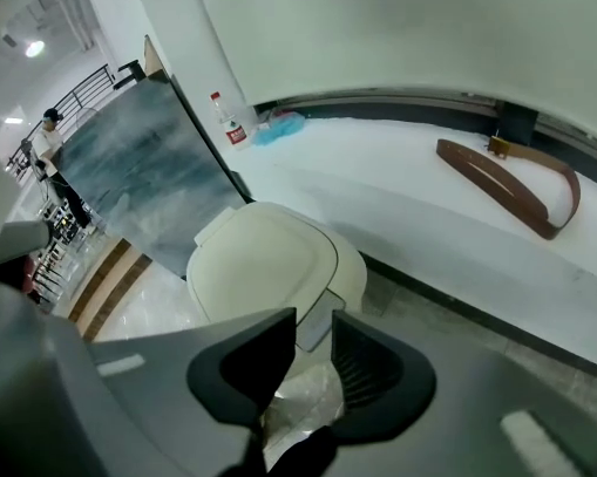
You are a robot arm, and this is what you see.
The z-distance from the camera to the spot at pixel (305,65) is 13.7 in.
The camera's distance to the spot at pixel (372,293) comes out to 20.2 in.
The white platform at (429,220) has a depth from the camera of 9.7 in.
In this image, the depth of the spot at pixel (232,268) is roughly 9.7 in.
